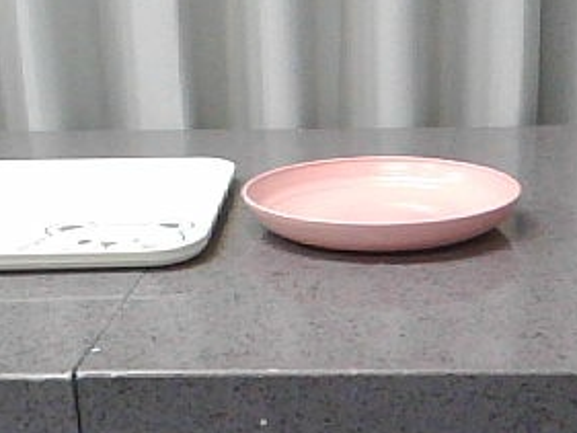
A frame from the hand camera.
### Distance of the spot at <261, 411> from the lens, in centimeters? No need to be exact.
Looks like 50 centimeters.

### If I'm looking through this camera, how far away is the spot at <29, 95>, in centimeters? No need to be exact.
Around 114 centimeters.

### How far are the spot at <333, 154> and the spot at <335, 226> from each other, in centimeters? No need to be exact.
Just about 34 centimeters.

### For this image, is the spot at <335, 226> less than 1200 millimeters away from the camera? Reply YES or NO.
YES

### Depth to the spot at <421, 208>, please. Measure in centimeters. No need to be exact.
Depth: 75 centimeters.

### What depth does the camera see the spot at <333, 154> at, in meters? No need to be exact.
The camera is 0.98 meters from the spot at <333, 154>.

